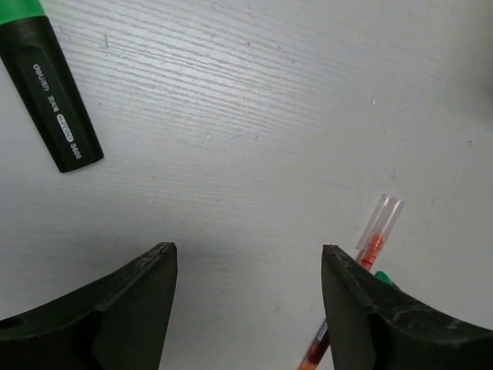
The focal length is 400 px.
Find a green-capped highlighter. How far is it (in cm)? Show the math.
Pixel: (21, 34)
Opposite edges: (8, 69), (58, 45)
Span in pixels = √((58 - 8)² + (69 - 45)²) = 55 px
Real span ≈ 2.6 cm
Distance = focal length · real span / span in pixels = 400 · 2.6 / 55 = 18.9 cm
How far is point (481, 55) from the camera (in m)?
0.28
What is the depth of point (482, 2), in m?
0.28
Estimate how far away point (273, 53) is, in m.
0.24
